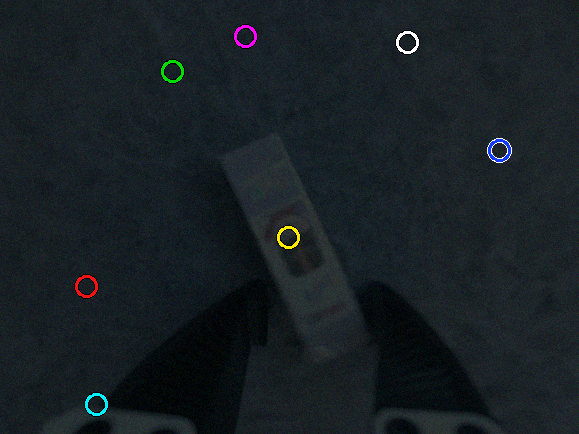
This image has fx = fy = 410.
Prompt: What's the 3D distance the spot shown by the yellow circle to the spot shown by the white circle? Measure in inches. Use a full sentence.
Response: The 3D distance between the spot shown by the yellow circle and the spot shown by the white circle comes to 2.6 inches.

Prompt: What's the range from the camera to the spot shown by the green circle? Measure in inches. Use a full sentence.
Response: The spot shown by the green circle lies at roughly 4.3 inches from the camera.

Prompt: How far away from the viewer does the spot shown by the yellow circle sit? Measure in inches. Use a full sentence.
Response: In camera coordinates, the spot shown by the yellow circle has a depth of 3.9 inches.

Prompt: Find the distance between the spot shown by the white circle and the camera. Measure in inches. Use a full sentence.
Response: The distance from the camera to the spot shown by the white circle comes out to 4.5 inches.

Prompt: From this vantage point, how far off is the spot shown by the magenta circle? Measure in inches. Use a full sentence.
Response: The estimated depth of the spot shown by the magenta circle from the camera is 4.3 inches.

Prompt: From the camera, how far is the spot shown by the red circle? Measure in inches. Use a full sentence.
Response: The spot shown by the red circle is at a depth of 4.4 inches.

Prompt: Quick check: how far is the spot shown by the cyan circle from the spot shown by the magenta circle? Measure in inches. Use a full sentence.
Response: The vector from the spot shown by the cyan circle to the spot shown by the magenta circle has a length of 4.3 inches.

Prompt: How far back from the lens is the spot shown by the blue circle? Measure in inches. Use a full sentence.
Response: The picture puts the spot shown by the blue circle at a depth of 4.7 inches.

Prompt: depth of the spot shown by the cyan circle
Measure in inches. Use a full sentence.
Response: The z-distance from the camera to the spot shown by the cyan circle is 4.5 inches.

